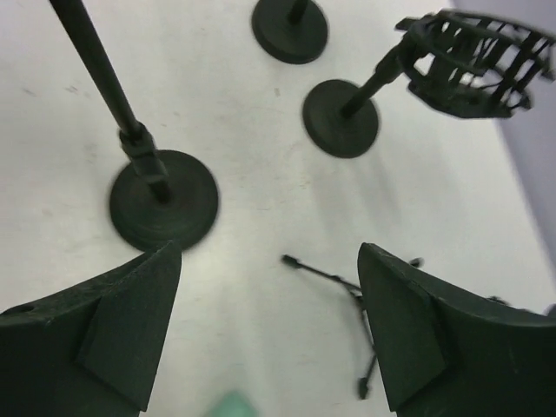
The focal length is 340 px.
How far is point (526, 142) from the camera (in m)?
0.51
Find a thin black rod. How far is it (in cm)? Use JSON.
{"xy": [74, 17], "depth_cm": 14.8}
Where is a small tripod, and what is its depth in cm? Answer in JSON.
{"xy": [363, 388], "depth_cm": 37.9}
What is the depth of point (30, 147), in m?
0.35
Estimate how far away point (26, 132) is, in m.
0.35
